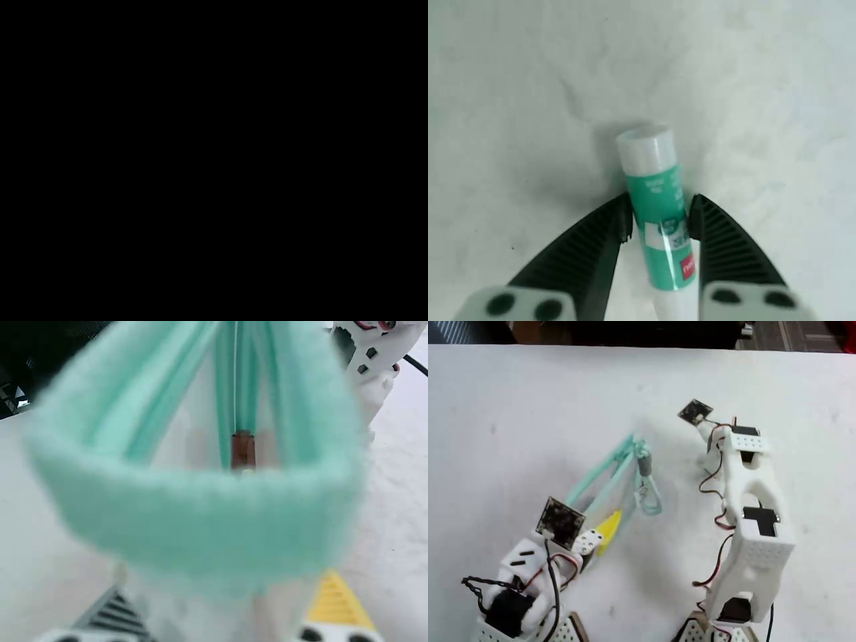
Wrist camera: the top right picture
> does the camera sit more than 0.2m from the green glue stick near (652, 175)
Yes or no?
no
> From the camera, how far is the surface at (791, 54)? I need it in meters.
Around 0.132m.
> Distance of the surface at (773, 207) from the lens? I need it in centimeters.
The depth is 15.3cm.
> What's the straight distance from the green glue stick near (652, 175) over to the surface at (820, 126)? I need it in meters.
Roughly 0.087m.
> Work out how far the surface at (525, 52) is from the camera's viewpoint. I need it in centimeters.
Close to 11.6cm.
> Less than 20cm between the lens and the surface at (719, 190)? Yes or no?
yes
